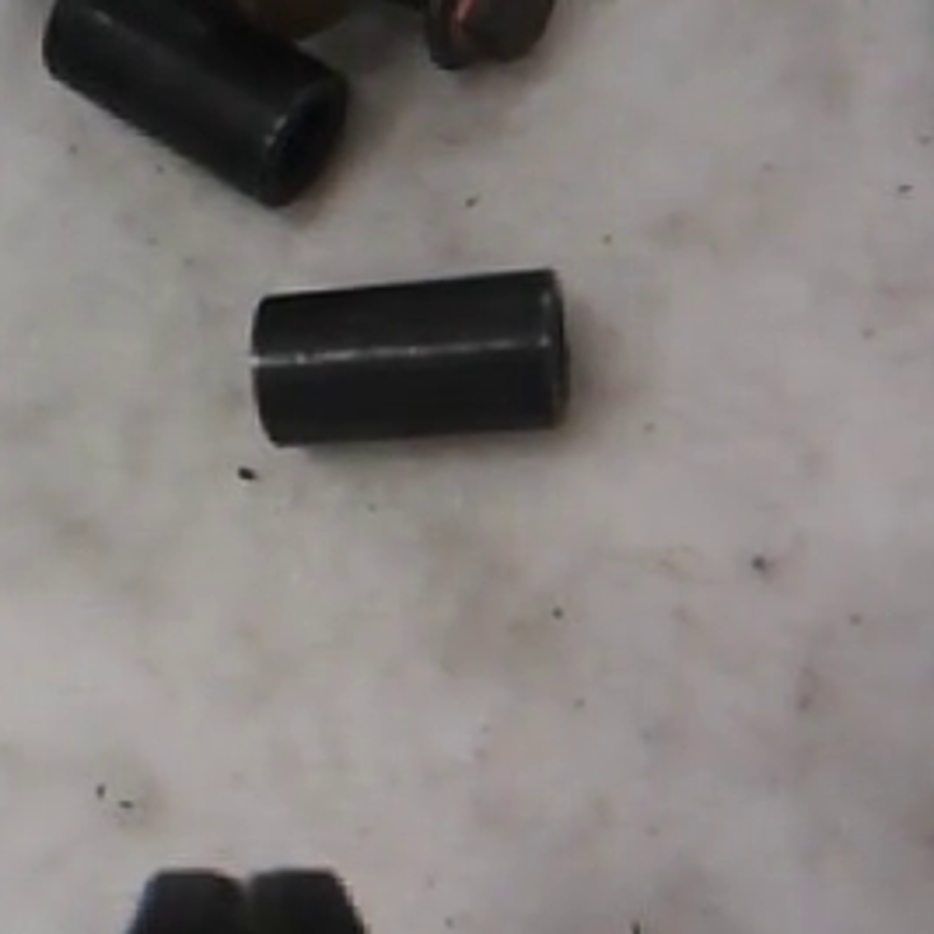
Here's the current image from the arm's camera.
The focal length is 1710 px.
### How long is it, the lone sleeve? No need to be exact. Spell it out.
Four centimetres

